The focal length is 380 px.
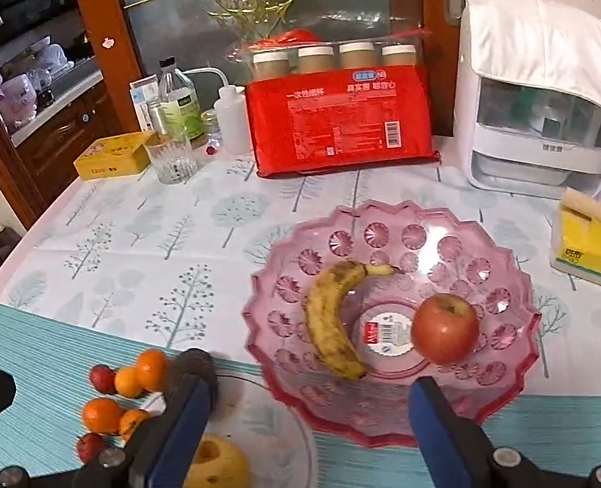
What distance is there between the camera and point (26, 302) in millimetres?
484

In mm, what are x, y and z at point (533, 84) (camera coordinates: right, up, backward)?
(279, 202, -363)

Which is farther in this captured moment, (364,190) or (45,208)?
(45,208)

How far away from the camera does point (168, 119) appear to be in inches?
26.90

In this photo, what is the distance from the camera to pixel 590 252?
0.358 metres

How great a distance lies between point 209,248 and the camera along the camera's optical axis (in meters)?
0.507

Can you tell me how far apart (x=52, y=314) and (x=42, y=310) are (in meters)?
0.029

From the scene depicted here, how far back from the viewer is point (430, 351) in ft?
1.025

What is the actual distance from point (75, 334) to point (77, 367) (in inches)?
2.19

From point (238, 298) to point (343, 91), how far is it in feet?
1.101

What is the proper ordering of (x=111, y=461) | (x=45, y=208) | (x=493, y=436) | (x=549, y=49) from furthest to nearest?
1. (x=45, y=208)
2. (x=549, y=49)
3. (x=493, y=436)
4. (x=111, y=461)

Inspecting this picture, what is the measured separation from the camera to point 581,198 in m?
0.372

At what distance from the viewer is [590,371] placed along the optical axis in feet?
0.976

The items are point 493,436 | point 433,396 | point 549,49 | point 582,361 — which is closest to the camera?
point 433,396

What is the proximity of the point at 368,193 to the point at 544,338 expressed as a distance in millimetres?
320

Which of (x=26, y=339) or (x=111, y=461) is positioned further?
(x=26, y=339)

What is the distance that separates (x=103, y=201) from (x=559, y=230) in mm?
756

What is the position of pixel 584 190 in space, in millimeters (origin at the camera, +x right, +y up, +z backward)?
(450, 99, -470)

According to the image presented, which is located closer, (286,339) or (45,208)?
(286,339)

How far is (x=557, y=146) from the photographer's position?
41.9 centimetres

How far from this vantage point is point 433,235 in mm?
405

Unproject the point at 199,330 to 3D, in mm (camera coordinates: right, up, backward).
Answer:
(-116, -98, -410)

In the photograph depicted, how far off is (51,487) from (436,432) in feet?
0.301
